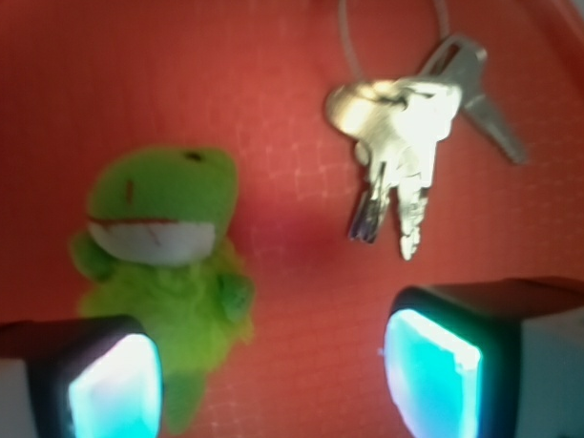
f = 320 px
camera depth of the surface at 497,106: 12 cm
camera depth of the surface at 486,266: 13 cm
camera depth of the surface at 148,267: 7 cm
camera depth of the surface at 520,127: 12 cm
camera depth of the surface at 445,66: 11 cm
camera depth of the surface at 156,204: 7 cm
